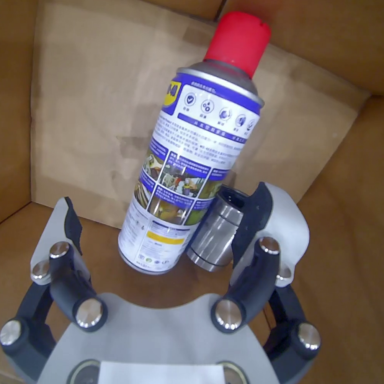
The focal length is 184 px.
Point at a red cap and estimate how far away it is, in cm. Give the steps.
Location: (238, 44)
Edges: (230, 63), (251, 15)
Apparent size = sqrt((251 - 230)**2 + (63 - 15)**2) = 52 px
True size ~ 2.9 cm
Depth = focal length * true size / apparent size = 184 * 2.9 / 52 = 10.3 cm
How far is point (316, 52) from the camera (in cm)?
11.4
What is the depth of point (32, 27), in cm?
13.5
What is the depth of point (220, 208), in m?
0.15
